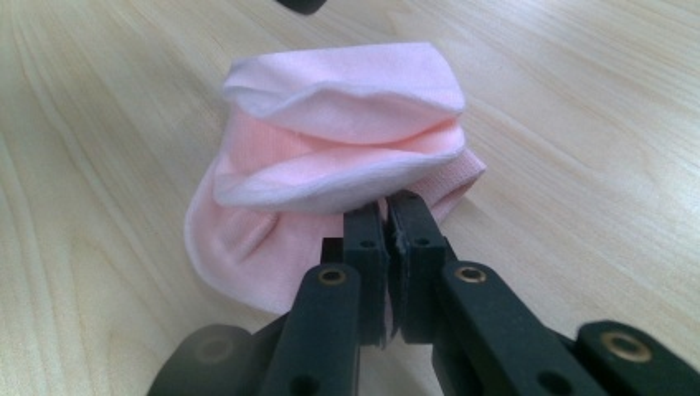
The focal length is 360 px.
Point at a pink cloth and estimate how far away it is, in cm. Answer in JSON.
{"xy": [344, 134], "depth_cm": 9.4}
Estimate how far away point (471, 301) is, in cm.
6.1
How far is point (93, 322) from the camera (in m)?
0.11
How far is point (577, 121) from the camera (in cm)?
14.8
